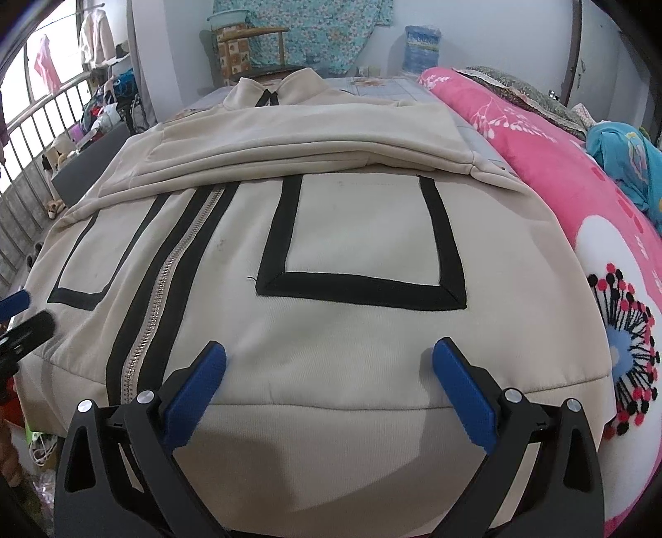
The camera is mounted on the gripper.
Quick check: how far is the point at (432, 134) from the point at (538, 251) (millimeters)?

163 millimeters

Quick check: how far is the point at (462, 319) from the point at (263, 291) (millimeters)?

108 millimeters

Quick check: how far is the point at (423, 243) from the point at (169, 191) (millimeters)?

224 millimeters

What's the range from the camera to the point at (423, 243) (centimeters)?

15.3 centimeters

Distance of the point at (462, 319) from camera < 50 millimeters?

no

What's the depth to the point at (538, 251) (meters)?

0.139 meters

